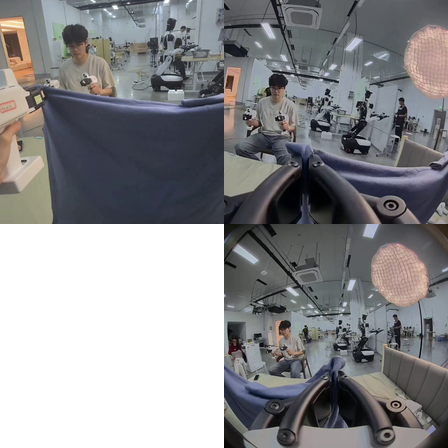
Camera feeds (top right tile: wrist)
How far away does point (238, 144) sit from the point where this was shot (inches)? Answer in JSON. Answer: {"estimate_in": 34.8}
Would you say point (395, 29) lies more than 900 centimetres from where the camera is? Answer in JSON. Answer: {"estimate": false}
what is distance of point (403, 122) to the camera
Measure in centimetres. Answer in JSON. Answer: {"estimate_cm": 390.3}
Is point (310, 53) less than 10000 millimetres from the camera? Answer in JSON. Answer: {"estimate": true}
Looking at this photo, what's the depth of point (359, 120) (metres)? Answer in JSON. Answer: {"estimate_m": 2.917}
